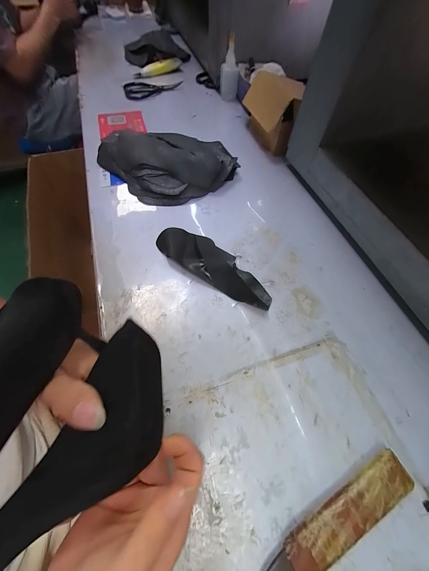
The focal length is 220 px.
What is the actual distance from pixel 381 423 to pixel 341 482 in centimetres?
9.0

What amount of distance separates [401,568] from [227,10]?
36.57 inches

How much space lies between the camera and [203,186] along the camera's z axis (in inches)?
18.36

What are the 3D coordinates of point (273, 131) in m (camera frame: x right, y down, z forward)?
(0.135, -0.354, 0.498)

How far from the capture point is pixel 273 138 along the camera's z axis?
513 millimetres

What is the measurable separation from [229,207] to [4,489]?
18.54 inches

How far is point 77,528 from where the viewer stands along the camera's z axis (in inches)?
6.82

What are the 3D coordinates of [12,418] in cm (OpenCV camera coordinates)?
(-15.4, 10.2, 16.6)

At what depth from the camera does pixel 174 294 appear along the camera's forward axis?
0.359m

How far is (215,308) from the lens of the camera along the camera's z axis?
0.350 m

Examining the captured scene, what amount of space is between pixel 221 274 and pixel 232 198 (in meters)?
0.205

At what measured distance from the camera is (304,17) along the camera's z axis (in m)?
0.561

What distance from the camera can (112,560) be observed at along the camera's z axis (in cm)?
13.2

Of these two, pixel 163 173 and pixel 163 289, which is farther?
pixel 163 173

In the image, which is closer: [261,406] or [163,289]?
[261,406]

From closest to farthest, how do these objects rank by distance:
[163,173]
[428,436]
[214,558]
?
[214,558] < [428,436] < [163,173]

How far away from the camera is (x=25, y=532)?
0.144 m

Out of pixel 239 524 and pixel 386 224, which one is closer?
pixel 239 524

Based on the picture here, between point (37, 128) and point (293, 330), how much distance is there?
1423 mm

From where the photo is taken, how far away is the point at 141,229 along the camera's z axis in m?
0.421

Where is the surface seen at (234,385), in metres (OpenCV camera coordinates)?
(0.027, 0.137, 0.296)

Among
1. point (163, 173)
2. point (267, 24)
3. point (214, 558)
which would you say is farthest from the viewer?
point (267, 24)

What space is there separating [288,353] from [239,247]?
0.669 ft
